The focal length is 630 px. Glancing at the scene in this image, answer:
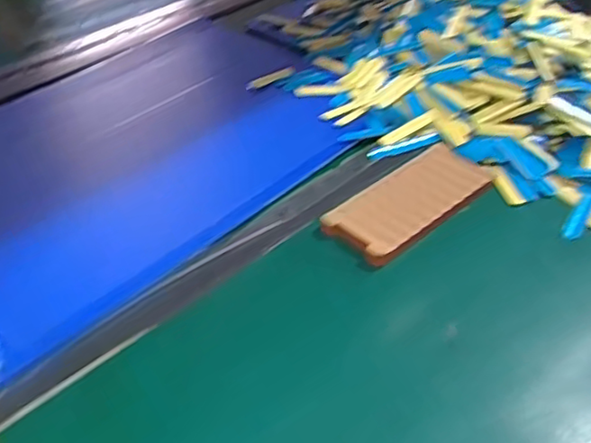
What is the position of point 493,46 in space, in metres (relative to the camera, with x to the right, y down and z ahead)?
(0.231, -0.204, 0.771)

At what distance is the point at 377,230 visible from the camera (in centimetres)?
58.7

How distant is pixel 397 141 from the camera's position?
28.02 inches

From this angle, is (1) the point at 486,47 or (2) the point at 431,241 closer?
(2) the point at 431,241

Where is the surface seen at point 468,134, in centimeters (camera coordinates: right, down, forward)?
(18.6, -9.2, 70.2)

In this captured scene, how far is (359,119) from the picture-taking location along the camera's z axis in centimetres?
75.4

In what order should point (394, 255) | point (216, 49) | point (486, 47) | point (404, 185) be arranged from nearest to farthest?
point (394, 255), point (404, 185), point (486, 47), point (216, 49)

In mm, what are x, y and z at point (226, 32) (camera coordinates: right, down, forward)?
(-105, -283, 973)

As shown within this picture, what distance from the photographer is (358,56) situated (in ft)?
2.87

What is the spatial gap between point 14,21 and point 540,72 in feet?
4.78

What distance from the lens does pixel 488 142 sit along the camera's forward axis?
698mm

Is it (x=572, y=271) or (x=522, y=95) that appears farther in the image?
(x=522, y=95)

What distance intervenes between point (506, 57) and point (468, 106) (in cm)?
7.4

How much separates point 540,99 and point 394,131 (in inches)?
6.05

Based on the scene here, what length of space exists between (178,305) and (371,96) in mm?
384

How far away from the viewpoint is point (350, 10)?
0.95m

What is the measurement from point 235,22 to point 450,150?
0.46 metres

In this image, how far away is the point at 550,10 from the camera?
77.7 cm

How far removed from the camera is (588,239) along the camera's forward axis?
606 mm

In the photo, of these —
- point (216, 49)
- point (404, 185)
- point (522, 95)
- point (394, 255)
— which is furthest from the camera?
point (216, 49)

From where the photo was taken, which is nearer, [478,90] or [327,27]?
[478,90]

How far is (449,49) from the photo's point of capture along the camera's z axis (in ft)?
2.65

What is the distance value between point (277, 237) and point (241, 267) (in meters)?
0.05
